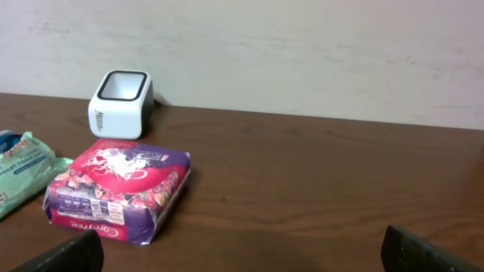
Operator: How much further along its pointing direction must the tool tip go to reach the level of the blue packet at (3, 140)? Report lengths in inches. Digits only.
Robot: 10.9
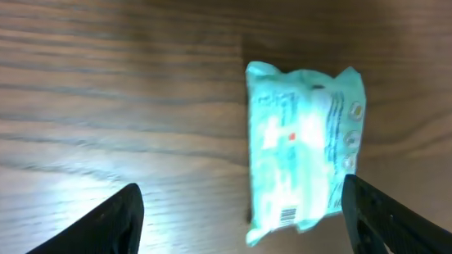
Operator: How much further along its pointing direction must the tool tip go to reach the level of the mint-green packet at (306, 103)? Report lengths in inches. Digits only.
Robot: 3.2
